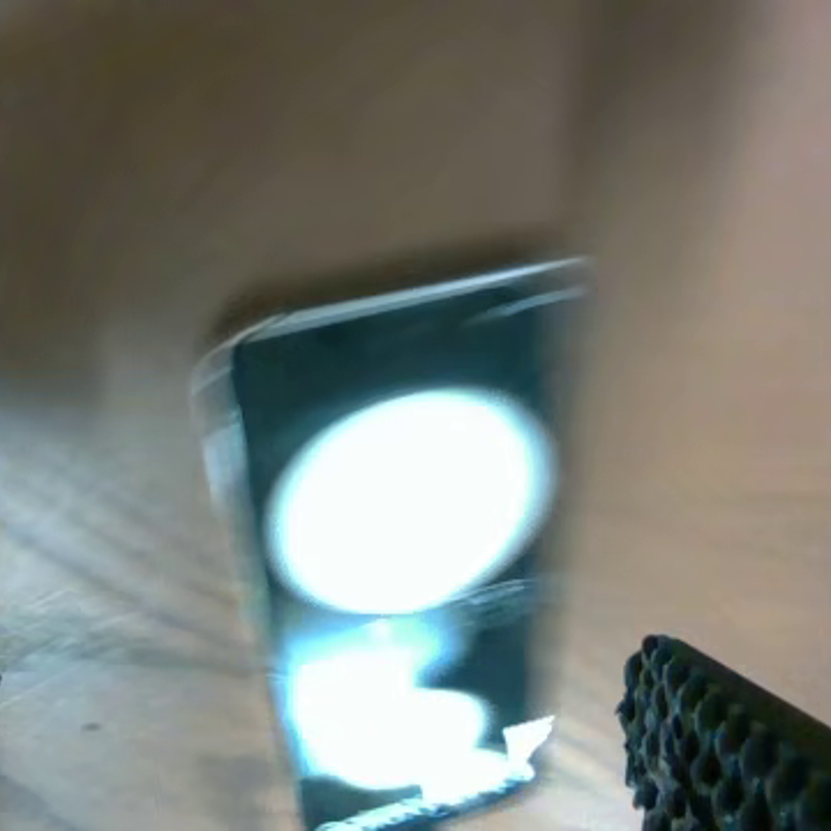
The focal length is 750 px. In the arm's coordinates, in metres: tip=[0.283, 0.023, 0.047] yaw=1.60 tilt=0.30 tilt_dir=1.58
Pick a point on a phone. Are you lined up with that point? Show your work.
Phone: at (377, 400)
Spot straight below the gripper: (208, 443)
Gap right in the image ≈ 0.034 m
Gap up in the image ≈ 0.008 m
Image right, in the arm's axes = (cos(yaw), sin(yaw)) = (cos(1.60), sin(1.60)) = (-0.029, 1.000)
Image up, in the arm's axes = (-sin(yaw), cos(yaw)) = (-1.000, -0.029)
Move = gap right · image right + gap up · image up = 0.034 · (-0.029, 1.000) + 0.008 · (-1.000, -0.029) = (-0.009, 0.034) m
Target = tip + move = (0.283, 0.023) + (-0.009, 0.034) = (0.274, 0.057) m
Length of the move = √((-0.009)² + 0.034²) = 0.035 m
Lined up (within 0.02 m)? 0.035 ≥ 0.02, so no
